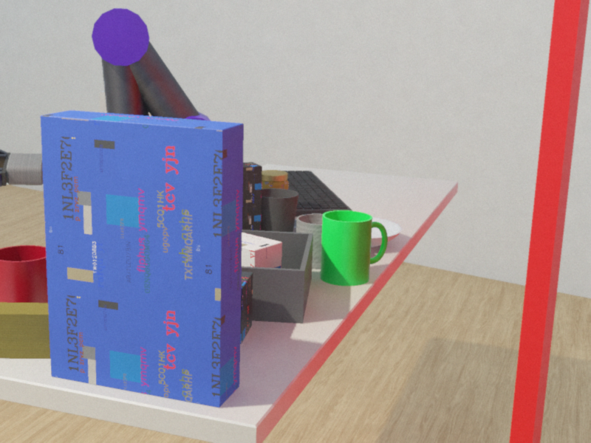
Prompt: Which object has the greater depth, the box seen at <144, 252> or the mug seen at <349, 247>?
Response: the mug

Prompt: How far would I have to move to get from the box seen at <144, 252> to the mug seen at <349, 247> in a straight line? Use m.
Response: approximately 0.48 meters

Prompt: Camera-to-point at <83, 280> range? Use m.
Response: approximately 0.92 meters

Prompt: Which one is more in the foreground, the point at <176, 127> or the point at <323, 210>?
Response: the point at <176, 127>

Prompt: Say the depth of the point at <307, 264>. Use m.
Response: approximately 1.21 meters

Prompt: Find which of the point at <346, 212> and the point at <35, 305> lies farther from the camera.
Response: the point at <346, 212>

Prompt: How far is it from the point at <83, 280> over to the point at <35, 305>? Use m.
Response: approximately 0.14 meters

Prompt: Find the real distance, not the image one, between the point at <346, 212> and the point at <323, 210>. Use m.
Response: approximately 0.39 meters

